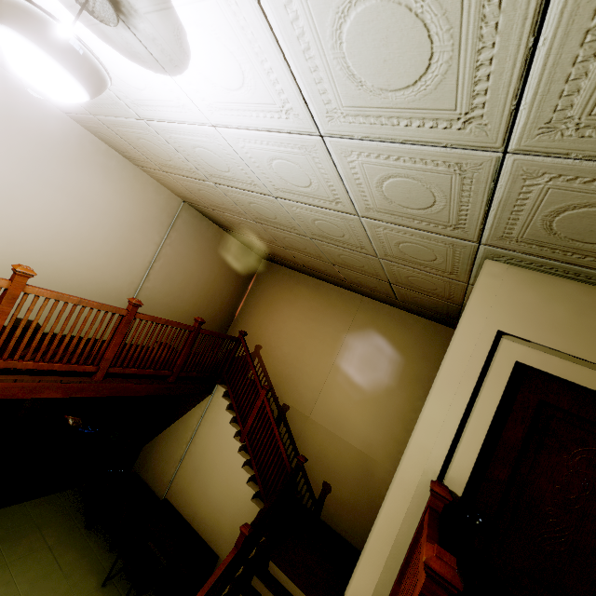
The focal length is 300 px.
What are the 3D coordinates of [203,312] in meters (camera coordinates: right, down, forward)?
(-2.14, 0.33, 6.76)

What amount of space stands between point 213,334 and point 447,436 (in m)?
3.87

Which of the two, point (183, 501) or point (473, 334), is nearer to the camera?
point (473, 334)

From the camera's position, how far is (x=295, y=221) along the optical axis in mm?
3662

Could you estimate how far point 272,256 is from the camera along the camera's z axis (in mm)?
6828

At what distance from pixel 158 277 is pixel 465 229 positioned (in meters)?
5.08

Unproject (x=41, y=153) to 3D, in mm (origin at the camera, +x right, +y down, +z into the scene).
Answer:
(-3136, -1770, 3643)

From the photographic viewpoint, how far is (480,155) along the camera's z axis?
1.45 m

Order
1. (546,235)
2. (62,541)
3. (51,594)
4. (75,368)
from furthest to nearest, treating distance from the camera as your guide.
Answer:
(62,541) → (51,594) → (75,368) → (546,235)

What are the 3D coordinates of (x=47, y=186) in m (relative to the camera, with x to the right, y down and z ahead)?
(-3.19, -1.42, 3.80)

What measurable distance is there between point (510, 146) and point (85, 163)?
483 centimetres

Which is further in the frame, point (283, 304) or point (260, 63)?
point (283, 304)

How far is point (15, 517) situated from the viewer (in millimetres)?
4734

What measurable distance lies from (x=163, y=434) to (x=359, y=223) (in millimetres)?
5518

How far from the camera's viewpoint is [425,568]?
117 centimetres

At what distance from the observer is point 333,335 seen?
648cm

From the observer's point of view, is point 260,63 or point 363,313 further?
point 363,313

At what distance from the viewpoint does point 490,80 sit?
110 cm

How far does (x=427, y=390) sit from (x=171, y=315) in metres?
5.17

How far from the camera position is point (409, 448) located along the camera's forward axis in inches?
90.1

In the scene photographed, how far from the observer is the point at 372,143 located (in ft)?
5.62

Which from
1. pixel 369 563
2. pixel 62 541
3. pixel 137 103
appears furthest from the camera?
pixel 62 541

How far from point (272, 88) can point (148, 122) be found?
1801mm
